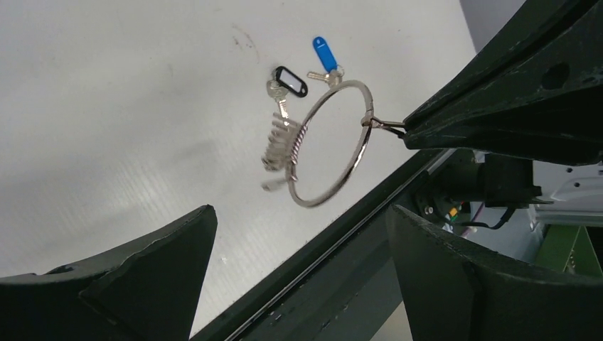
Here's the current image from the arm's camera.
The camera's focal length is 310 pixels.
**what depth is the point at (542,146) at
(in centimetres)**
13.9 centimetres.

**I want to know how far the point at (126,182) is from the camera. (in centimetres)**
25.7 centimetres.

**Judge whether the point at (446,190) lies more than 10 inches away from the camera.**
Yes.

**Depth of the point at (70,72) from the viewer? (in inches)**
9.5 inches.

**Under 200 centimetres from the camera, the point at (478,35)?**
Yes.

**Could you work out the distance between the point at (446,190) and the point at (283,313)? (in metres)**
0.330 metres.

